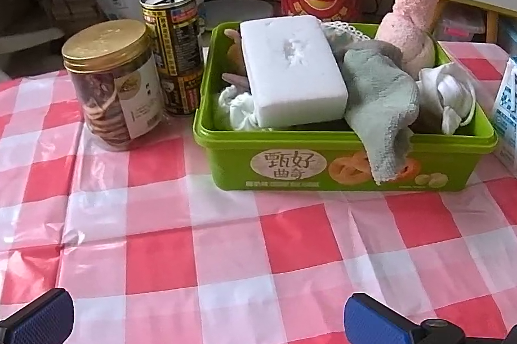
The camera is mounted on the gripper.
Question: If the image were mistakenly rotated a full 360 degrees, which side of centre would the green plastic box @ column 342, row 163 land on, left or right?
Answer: Right

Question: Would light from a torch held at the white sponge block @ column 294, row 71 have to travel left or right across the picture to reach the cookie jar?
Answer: Left

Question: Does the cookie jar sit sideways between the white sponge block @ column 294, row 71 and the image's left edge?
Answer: Yes

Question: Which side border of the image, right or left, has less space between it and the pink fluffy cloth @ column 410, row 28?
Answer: Right

